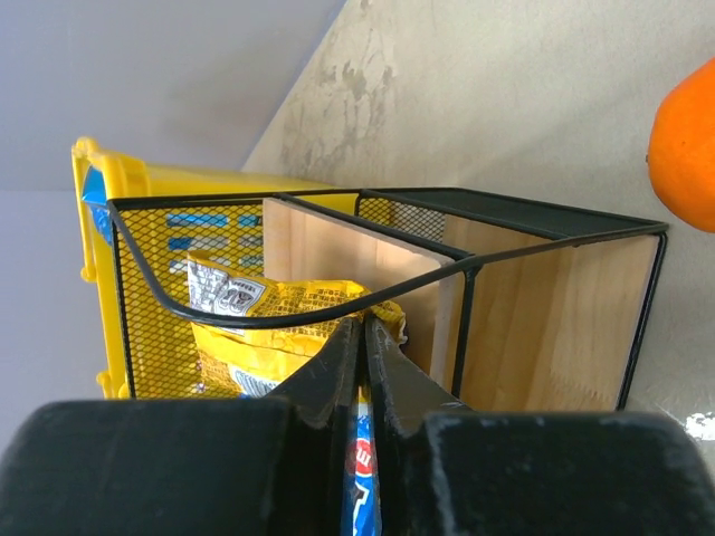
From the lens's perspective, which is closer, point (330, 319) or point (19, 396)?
point (330, 319)

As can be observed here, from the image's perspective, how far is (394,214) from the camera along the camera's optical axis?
0.31 meters

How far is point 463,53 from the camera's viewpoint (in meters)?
0.33

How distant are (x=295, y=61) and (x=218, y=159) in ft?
0.78

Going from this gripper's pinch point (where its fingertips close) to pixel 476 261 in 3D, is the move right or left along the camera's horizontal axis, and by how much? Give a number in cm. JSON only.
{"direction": "right", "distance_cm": 3.8}

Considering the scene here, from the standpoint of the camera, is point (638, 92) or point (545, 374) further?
point (545, 374)

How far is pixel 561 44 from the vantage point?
271mm

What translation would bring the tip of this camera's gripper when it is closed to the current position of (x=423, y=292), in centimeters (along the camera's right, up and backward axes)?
(2.2, 1.2, -0.5)

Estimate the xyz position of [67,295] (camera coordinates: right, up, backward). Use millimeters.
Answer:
(-431, -29, -627)

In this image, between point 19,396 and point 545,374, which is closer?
point 545,374

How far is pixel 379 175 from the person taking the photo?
43.5cm

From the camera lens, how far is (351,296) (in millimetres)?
153

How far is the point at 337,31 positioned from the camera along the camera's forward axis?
0.46 m

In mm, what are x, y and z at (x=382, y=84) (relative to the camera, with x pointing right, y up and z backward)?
(15, 179, -412)

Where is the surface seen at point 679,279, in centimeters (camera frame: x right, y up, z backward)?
(17.0, -0.3, -23.5)

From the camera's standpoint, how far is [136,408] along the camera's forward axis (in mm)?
34

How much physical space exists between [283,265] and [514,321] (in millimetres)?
167

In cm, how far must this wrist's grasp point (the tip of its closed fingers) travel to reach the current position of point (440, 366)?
3.3

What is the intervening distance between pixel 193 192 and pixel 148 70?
284mm

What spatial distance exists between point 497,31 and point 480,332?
0.22 meters

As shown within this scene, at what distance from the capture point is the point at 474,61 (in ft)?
1.07

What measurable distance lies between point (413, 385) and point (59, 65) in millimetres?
532

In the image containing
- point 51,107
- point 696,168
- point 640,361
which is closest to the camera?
point 696,168

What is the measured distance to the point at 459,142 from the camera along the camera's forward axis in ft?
1.14

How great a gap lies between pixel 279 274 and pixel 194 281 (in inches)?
2.98

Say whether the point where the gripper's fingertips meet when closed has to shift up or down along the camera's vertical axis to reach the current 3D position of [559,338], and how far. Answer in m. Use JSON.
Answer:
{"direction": "down", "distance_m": 0.023}

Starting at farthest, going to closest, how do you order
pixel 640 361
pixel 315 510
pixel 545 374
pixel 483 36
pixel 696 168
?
pixel 483 36
pixel 545 374
pixel 640 361
pixel 696 168
pixel 315 510
